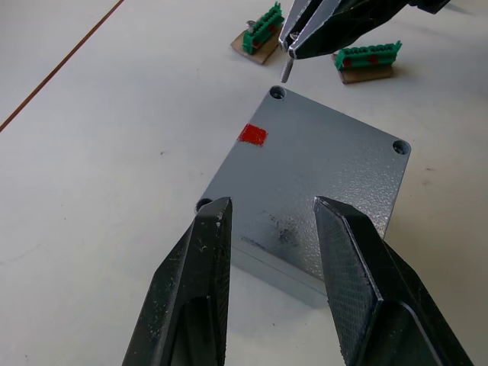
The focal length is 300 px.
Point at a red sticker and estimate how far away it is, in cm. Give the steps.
Pixel: (252, 136)
Edge pixels: (242, 131), (265, 139)
Span in pixels = sqrt((265 - 242)^2 + (139 - 131)^2) = 24 px
Actual span ≈ 1.1 cm
Distance = focal length * actual span / span in pixels = 300 * 1.1 / 24 = 13.8 cm
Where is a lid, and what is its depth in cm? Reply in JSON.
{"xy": [312, 161], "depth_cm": 13.0}
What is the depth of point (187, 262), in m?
0.063
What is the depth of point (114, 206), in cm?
17.3
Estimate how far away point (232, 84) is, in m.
0.221
